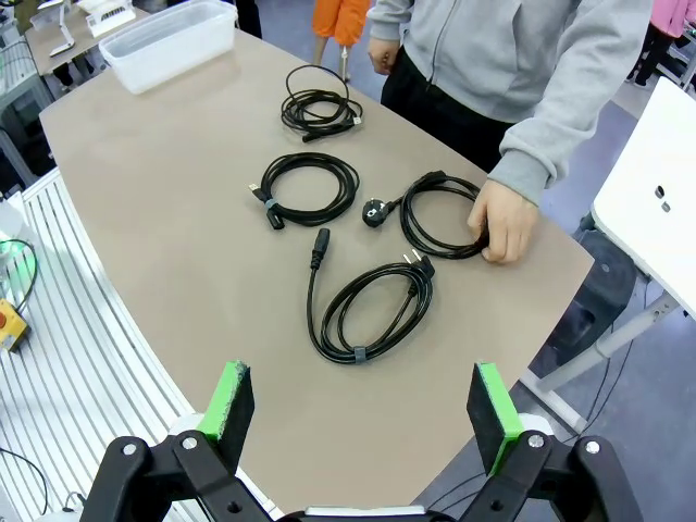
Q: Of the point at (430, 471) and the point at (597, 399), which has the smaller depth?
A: The point at (430, 471).
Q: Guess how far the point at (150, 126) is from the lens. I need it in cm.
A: ~70.2 cm.
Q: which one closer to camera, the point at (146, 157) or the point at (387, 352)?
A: The point at (387, 352).
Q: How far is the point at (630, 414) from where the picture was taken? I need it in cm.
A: ~127.1 cm.
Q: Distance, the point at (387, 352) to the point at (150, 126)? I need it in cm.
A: ~64.6 cm.
